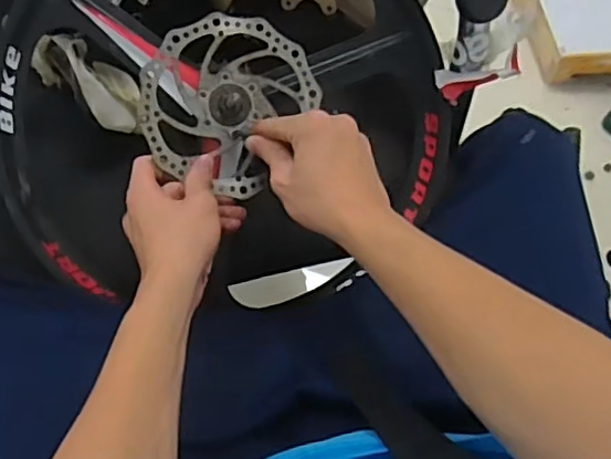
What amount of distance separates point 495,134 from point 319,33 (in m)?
0.230

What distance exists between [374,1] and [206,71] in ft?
0.613

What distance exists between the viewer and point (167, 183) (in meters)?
0.529

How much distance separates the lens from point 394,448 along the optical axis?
0.419 meters

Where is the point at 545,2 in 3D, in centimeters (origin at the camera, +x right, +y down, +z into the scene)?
(47.3, -45.6, 134.7)

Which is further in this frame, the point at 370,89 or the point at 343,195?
the point at 370,89

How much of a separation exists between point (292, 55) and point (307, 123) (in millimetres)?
107

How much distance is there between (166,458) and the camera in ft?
1.214

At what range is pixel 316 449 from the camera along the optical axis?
43.3 centimetres

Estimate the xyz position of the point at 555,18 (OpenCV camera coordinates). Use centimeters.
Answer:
(48.5, -41.9, 133.3)

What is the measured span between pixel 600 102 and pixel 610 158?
0.123m

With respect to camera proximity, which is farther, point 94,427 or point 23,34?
point 23,34

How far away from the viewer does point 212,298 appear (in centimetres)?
59.7

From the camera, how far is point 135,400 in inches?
14.55

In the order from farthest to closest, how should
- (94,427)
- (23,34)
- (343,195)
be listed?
(23,34) > (343,195) > (94,427)

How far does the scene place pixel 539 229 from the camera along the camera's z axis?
0.625 m

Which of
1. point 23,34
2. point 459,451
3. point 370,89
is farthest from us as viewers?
point 370,89

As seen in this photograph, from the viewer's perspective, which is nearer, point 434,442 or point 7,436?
point 434,442

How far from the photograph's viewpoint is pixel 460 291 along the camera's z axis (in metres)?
0.376

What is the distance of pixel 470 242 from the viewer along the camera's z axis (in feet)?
1.989

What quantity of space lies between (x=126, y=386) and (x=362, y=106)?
0.379m

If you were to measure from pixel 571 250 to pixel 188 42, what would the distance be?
0.392m

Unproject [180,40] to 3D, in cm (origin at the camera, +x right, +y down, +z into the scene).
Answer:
(-10.5, -15.9, 52.9)
